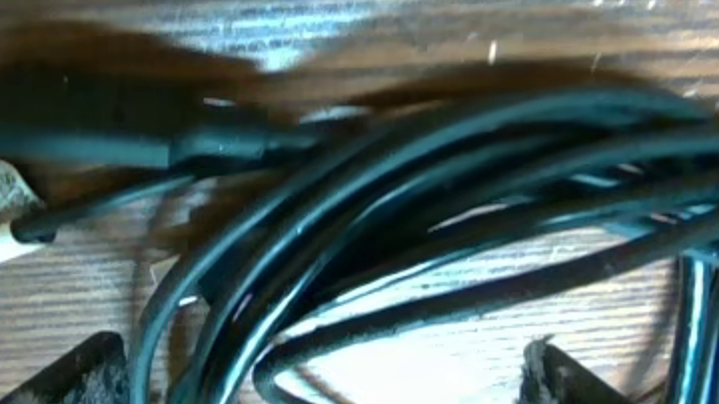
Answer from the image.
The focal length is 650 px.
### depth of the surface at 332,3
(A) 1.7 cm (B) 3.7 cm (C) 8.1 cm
C

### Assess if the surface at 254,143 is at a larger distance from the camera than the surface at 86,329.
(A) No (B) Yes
A

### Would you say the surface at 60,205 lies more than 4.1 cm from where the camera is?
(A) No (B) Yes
B

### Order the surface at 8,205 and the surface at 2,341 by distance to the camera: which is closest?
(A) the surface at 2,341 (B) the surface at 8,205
B

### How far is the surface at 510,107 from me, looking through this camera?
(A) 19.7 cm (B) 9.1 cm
B

